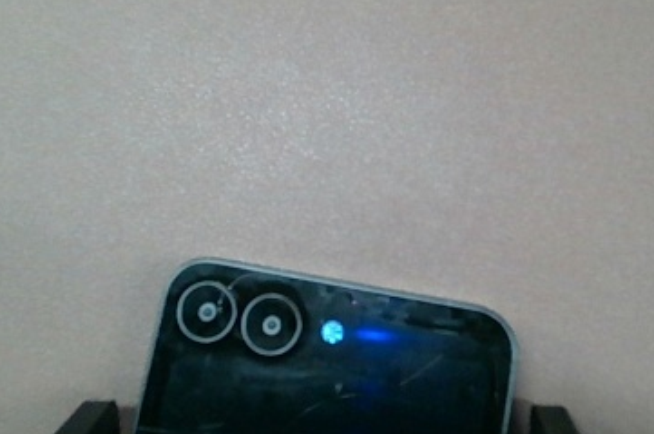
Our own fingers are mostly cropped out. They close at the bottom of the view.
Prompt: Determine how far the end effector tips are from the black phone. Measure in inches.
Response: Approx. 0.9 in.

